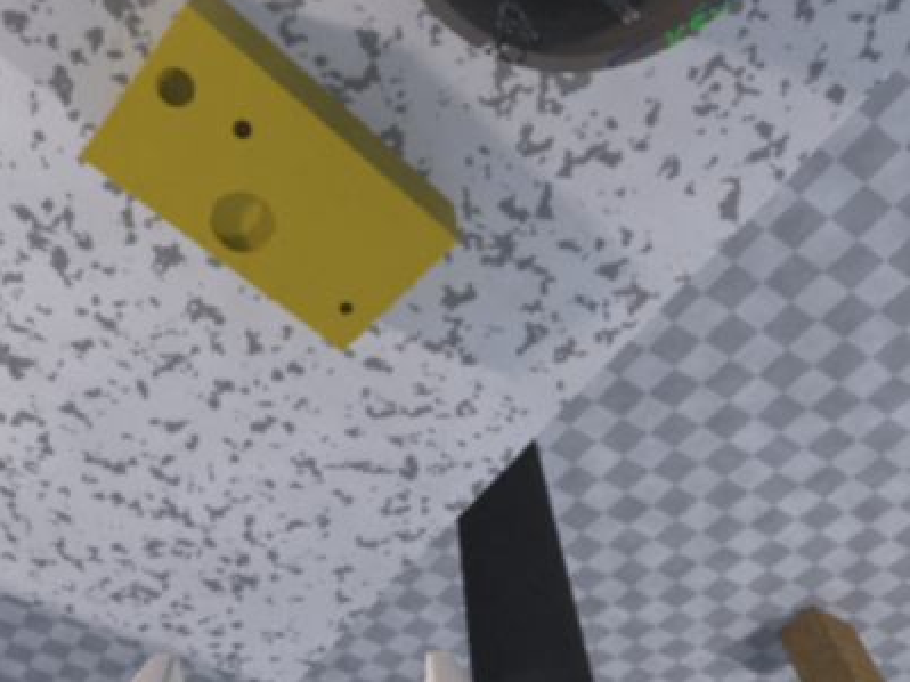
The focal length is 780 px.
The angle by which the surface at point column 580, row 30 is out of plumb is 8 deg.
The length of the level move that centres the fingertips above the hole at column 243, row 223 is 3.6 cm.
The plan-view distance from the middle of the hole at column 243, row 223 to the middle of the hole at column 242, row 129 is 3.1 cm.
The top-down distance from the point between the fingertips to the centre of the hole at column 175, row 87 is 6.5 cm.
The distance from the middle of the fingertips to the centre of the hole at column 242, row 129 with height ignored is 4.2 cm.
